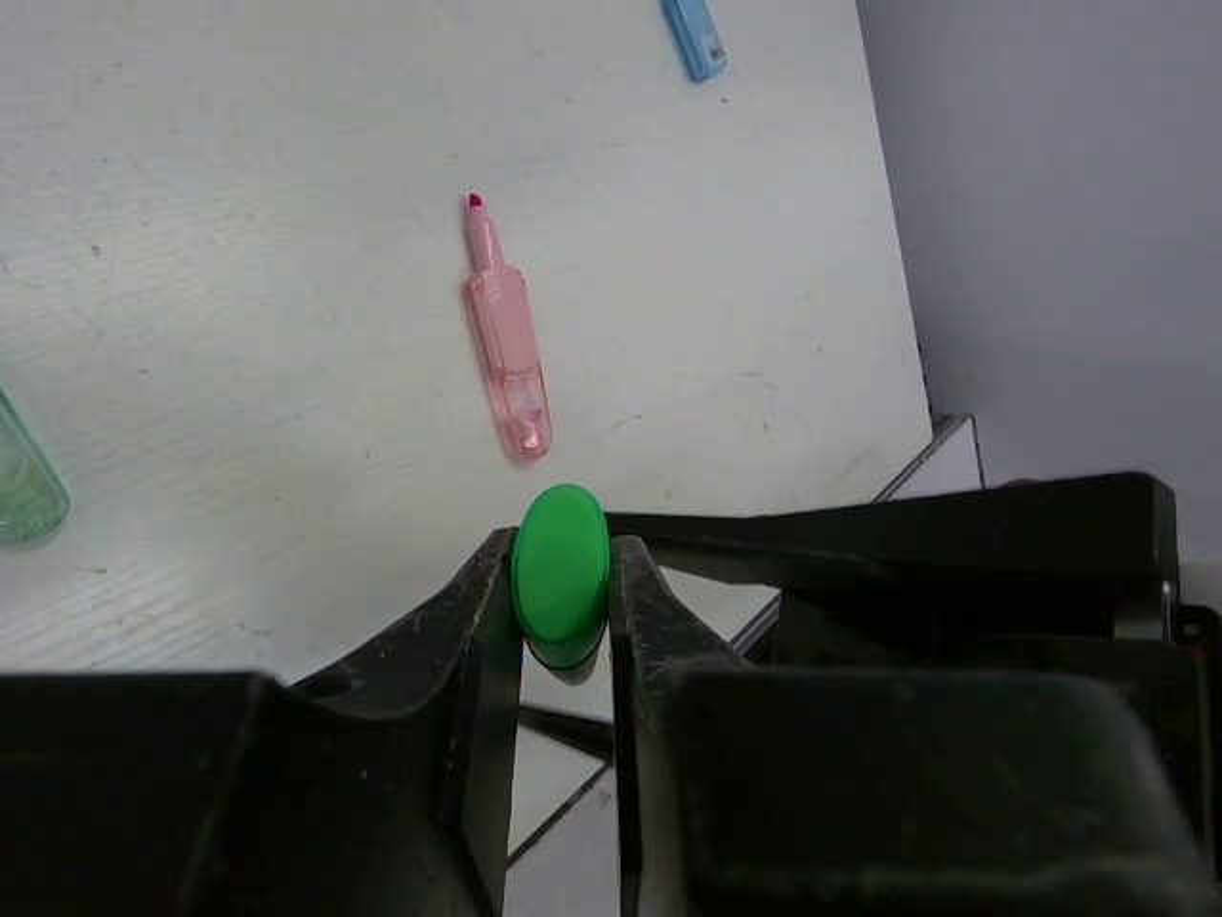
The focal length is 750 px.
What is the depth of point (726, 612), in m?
0.452
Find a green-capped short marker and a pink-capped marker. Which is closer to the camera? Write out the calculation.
Green-capped short marker: pixel (562, 549), depth ~ 12.7 cm
Pink-capped marker: pixel (499, 304), depth ~ 32.0 cm
Comparison: 12.7 < 32.0
Answer: green-capped short marker
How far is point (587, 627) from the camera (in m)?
0.123
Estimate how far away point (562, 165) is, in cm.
35.6
